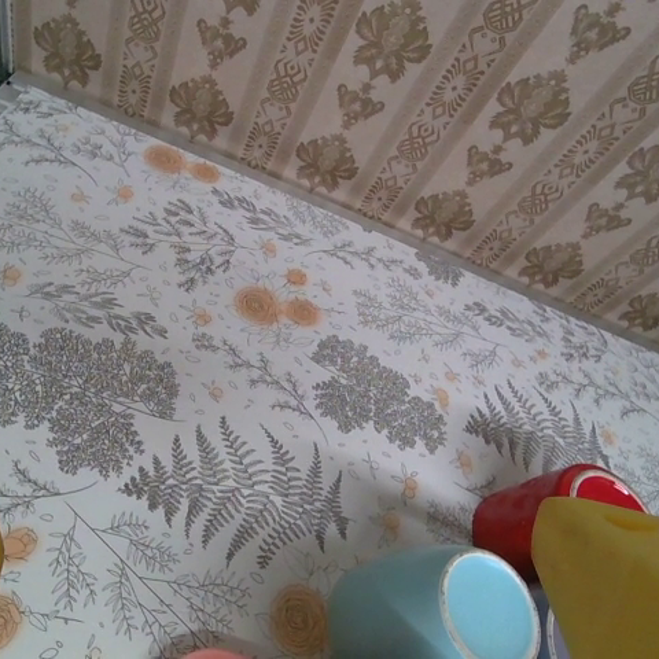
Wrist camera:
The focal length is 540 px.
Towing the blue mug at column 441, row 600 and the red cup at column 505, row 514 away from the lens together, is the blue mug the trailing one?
yes
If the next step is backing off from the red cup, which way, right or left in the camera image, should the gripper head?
left
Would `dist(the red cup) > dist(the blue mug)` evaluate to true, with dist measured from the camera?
yes
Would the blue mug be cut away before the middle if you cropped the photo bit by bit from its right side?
yes
